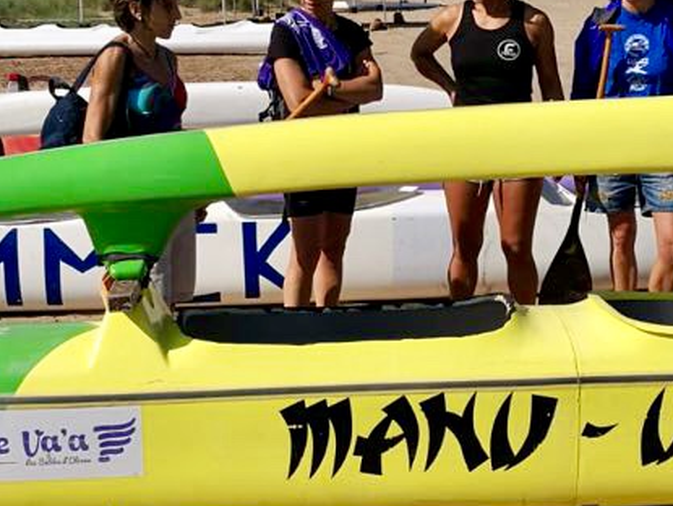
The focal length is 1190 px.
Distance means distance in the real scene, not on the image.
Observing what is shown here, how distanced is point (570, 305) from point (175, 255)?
1.46m

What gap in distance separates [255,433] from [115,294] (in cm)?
54

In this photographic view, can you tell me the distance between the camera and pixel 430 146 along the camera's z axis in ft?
10.1

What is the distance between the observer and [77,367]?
324cm

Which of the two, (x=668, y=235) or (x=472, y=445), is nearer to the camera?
(x=472, y=445)

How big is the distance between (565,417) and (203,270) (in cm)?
271

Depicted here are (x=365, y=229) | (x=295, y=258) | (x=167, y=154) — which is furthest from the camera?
(x=365, y=229)

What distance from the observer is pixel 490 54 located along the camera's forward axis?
4129 mm

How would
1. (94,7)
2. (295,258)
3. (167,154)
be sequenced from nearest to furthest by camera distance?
(167,154) < (295,258) < (94,7)

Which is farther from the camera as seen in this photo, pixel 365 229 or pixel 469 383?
pixel 365 229

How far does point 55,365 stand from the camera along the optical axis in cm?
325

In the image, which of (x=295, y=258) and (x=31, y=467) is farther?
(x=295, y=258)

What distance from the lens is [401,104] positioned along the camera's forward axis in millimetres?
9050

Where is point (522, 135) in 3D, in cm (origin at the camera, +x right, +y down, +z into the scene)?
(48, -30, 308)

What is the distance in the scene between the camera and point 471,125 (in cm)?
310

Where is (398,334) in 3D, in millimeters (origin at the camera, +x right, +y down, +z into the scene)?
(184, 244, 3532)

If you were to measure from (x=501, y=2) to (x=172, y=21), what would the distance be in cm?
115

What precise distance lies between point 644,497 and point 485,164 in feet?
3.49

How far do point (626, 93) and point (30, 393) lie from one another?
2.38 meters

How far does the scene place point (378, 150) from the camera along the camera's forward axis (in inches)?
122

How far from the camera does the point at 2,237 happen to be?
5.64 m

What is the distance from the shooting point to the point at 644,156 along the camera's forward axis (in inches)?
121

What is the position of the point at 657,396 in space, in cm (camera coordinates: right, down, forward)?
(88, 39, 322)
